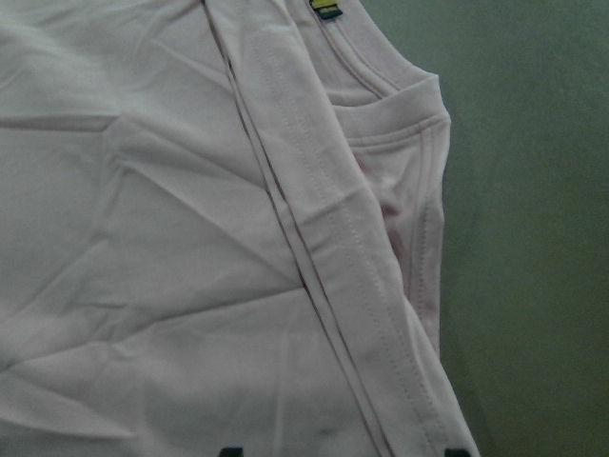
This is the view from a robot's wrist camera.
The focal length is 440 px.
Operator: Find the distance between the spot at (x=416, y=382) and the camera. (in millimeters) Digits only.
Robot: 162
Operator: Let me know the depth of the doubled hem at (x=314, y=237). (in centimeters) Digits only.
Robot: 17.7
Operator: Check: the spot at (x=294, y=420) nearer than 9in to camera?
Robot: yep
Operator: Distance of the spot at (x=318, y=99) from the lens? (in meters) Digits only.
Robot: 0.191
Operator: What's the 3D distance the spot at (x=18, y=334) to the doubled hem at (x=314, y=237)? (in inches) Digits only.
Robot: 4.7
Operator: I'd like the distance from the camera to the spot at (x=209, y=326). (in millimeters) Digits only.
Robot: 168
